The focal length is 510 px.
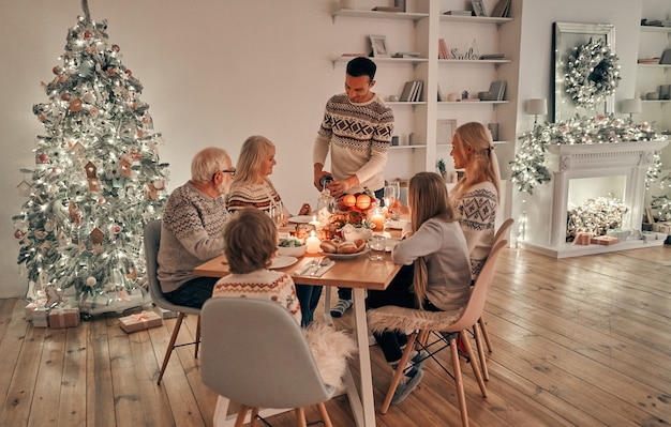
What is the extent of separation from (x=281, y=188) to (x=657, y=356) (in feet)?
10.4

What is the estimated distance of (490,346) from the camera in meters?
2.98

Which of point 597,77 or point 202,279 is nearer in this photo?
point 202,279

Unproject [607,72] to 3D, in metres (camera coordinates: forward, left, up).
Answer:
(5.40, -2.88, 1.50)

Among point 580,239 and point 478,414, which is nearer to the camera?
point 478,414

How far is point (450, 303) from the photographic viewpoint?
7.57ft

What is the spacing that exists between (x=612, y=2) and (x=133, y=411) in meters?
5.98

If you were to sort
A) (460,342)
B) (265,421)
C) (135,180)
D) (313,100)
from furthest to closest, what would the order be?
1. (313,100)
2. (135,180)
3. (460,342)
4. (265,421)

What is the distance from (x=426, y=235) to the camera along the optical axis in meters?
2.15

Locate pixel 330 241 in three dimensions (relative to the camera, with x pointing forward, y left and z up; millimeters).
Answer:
(2350, 22, -129)

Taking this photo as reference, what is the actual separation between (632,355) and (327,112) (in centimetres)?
237

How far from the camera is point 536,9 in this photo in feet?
17.1

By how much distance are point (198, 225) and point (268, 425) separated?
37.7 inches

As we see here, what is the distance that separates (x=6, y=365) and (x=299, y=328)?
2.33 meters

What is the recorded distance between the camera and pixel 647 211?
5.90 m

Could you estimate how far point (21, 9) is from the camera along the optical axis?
3850mm

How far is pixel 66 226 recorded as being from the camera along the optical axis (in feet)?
11.5

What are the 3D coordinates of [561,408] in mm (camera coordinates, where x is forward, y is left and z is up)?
(2416, -1070, -925)

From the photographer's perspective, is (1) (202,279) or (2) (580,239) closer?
(1) (202,279)

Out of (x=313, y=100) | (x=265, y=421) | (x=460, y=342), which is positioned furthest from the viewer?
(x=313, y=100)

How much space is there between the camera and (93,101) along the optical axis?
3451mm

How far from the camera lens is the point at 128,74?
11.9 ft

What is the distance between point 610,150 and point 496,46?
63.0 inches
